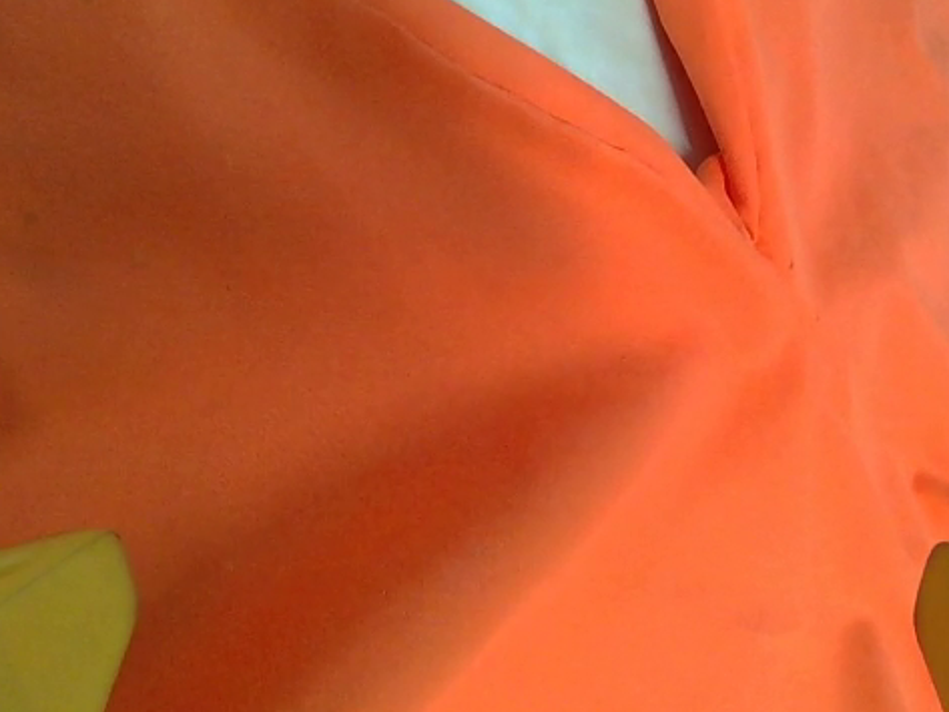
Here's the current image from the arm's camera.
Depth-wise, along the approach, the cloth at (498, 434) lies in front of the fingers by 0.06 m.
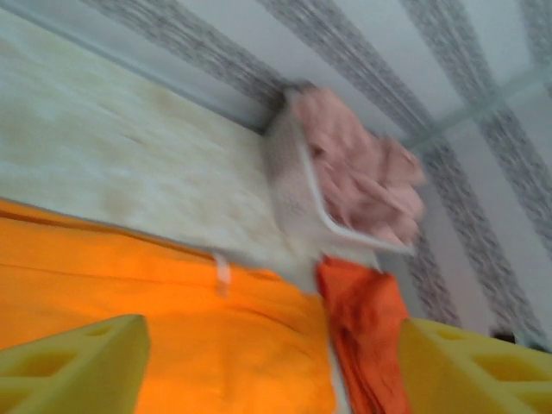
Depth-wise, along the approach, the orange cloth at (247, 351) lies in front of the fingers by 0.19 m.
